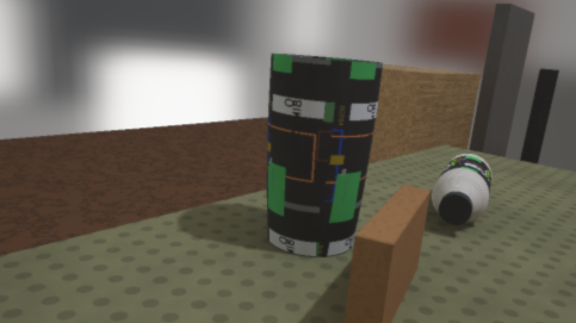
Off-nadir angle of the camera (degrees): 76°
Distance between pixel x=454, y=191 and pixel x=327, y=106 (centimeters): 17.8 cm
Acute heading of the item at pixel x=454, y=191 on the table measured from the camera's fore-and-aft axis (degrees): 24°
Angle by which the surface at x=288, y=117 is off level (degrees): 89°
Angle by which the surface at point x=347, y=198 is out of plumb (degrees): 3°
